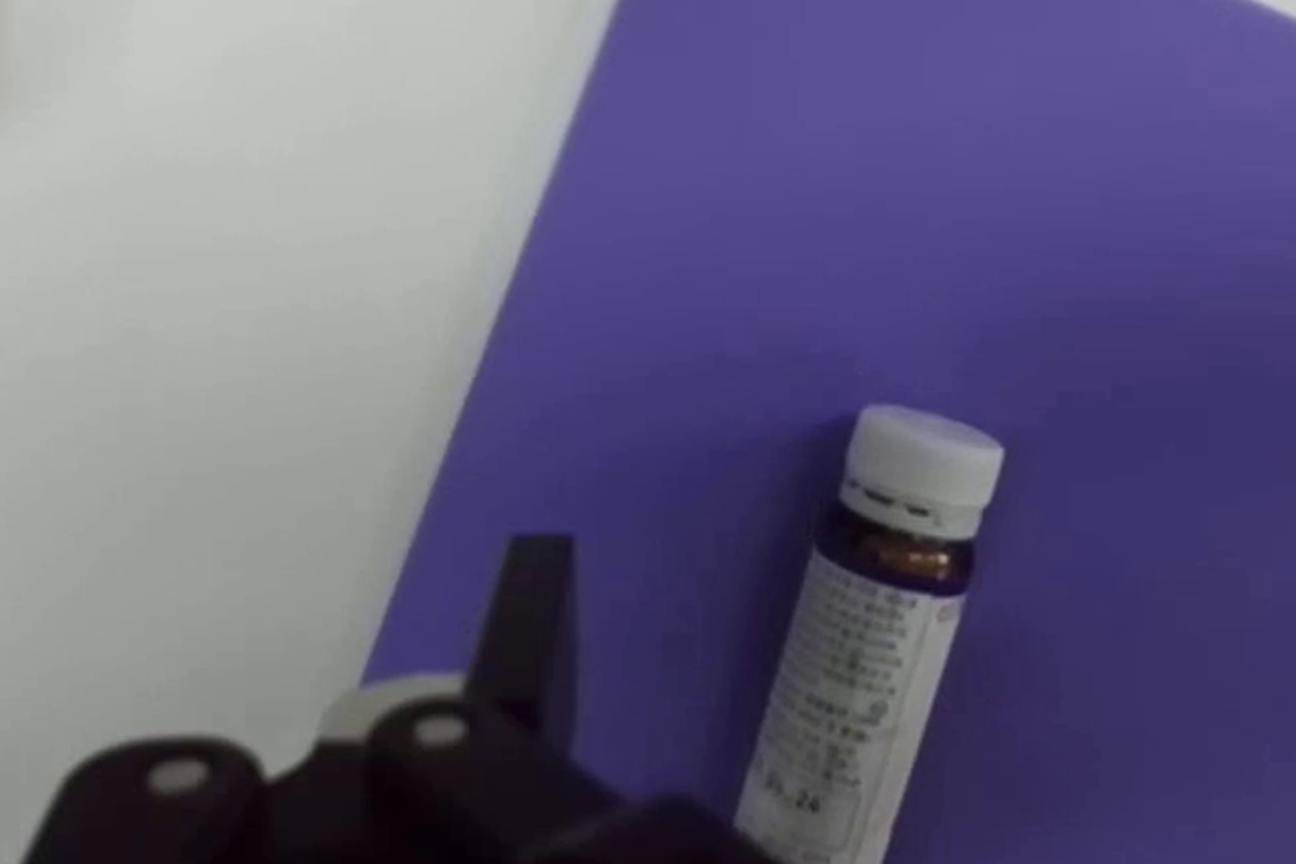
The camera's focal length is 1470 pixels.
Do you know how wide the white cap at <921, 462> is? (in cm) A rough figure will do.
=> About 2cm.
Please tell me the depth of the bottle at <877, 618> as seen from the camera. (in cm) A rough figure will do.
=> The camera is 21cm from the bottle at <877, 618>.
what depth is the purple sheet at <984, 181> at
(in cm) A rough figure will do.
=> Estimated at 22cm.
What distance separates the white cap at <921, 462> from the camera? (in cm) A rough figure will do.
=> The depth is 21cm.
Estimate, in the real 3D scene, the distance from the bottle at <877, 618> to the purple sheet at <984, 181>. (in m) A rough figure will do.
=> That's roughly 0.07m.
